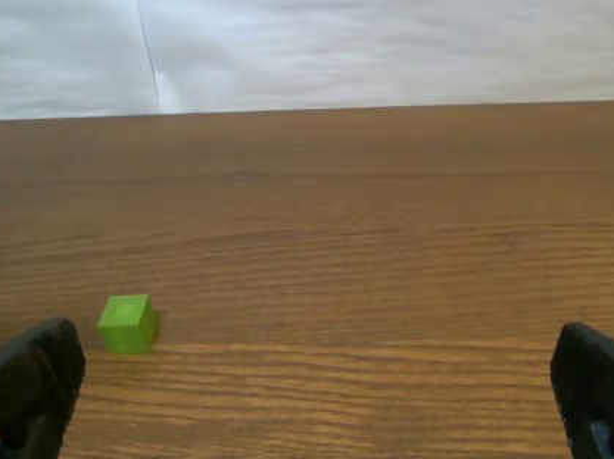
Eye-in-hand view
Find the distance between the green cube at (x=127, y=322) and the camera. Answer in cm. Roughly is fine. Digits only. 31
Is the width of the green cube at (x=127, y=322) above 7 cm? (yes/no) no
